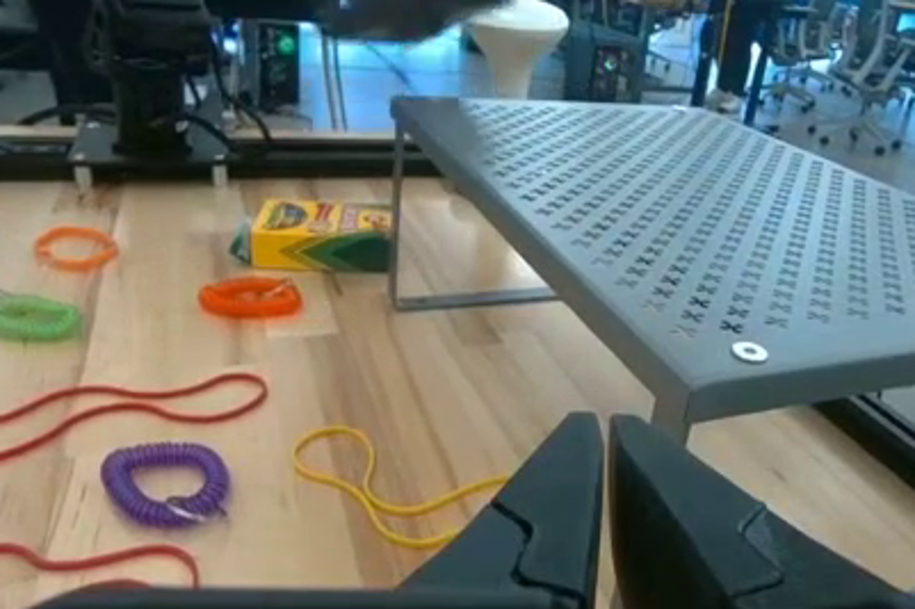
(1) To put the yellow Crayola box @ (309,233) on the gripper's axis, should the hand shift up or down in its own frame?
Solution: To aim directly at the yellow Crayola box @ (309,233), the end effector must shift, in its own frame, down.
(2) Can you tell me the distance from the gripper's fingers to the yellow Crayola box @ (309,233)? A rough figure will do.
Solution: Straight-line range from the fingertips to the yellow Crayola box @ (309,233): 450 mm.
